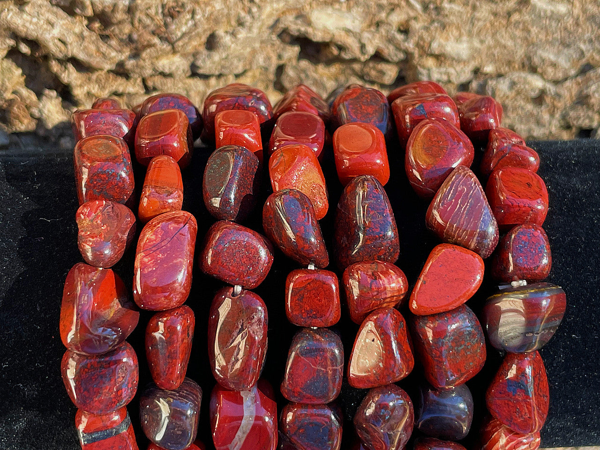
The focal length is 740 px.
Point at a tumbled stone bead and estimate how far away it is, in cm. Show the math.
Location: (237, 338)
Endpoints: (232, 288), (237, 389)
Size in the image = sqrt((237 - 232)^2 + (389 - 288)^2) = 101 px
Real size ≈ 1.6 cm
Distance from the camera = focal length * real size / size in the image = 740 * 1.6 / 101 = 11.7 cm
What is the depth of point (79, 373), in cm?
11.6
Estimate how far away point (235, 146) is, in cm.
12.5
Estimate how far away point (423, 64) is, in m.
0.154
